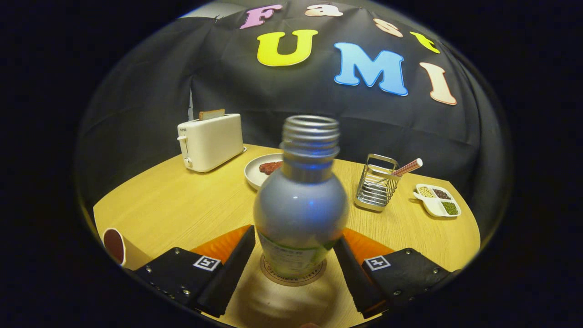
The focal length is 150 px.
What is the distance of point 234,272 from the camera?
0.074m

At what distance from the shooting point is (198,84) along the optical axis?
2.113ft

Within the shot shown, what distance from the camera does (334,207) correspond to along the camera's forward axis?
78 millimetres

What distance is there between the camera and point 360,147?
0.542m

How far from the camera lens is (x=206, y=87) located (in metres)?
0.643

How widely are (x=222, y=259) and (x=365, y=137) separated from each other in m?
0.590

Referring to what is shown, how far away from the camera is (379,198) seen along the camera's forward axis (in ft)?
0.816

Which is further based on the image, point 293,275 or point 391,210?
point 391,210

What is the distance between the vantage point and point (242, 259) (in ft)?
0.313

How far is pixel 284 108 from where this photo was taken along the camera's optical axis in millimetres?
585

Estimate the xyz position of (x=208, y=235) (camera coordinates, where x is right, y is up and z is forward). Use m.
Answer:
(-0.142, -0.122, 0.192)

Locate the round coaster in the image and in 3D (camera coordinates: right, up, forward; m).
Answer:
(293, 281), at (-0.002, -0.148, 0.125)

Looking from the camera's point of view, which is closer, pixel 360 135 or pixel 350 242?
pixel 350 242

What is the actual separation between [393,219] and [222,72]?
3.266 feet

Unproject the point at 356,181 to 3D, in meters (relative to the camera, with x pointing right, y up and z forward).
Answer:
(0.152, -0.033, 0.350)

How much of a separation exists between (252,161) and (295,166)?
334mm

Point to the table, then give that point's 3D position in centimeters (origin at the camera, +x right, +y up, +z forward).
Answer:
(182,201), at (-25.7, -8.1, 26.2)

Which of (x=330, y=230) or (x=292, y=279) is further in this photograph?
(x=292, y=279)

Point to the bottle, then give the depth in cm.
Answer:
(300,205), 7.4 cm

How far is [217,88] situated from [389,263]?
3.131ft
